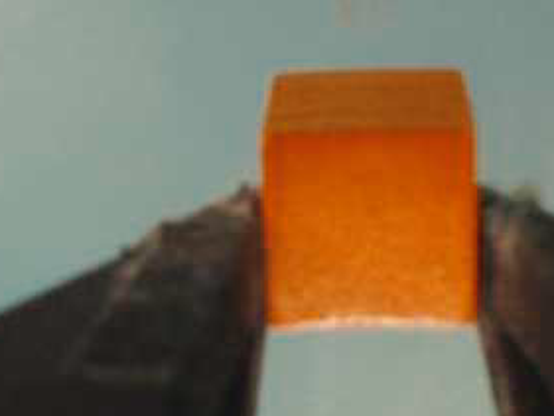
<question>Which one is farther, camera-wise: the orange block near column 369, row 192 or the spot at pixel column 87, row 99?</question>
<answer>The spot at pixel column 87, row 99</answer>
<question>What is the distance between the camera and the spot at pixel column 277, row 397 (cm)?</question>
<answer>43.2 centimetres</answer>
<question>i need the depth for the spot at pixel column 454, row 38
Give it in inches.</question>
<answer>14.6 inches</answer>
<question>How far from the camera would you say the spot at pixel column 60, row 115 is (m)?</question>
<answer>0.400 metres</answer>
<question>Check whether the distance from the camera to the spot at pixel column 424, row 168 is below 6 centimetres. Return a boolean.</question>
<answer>False</answer>
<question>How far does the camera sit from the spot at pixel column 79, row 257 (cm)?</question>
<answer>42.0 centimetres</answer>
